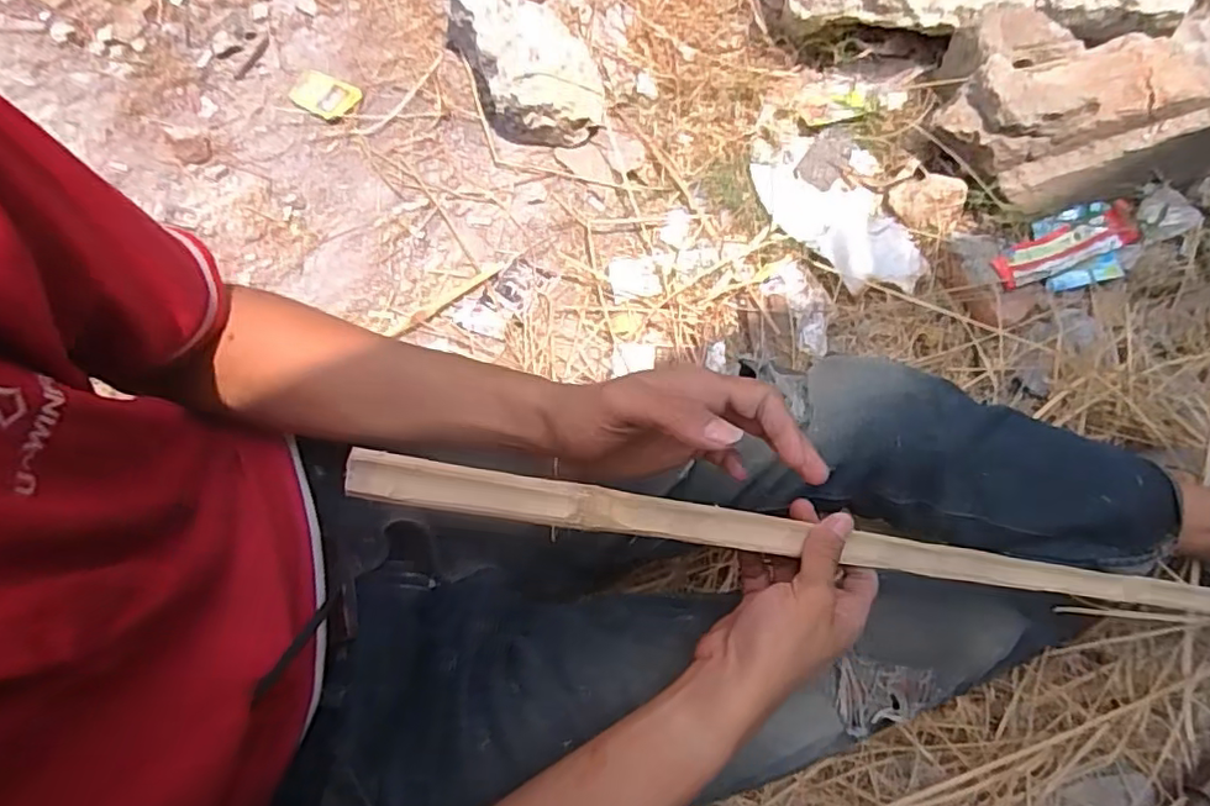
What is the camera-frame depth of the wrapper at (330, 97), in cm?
105.9
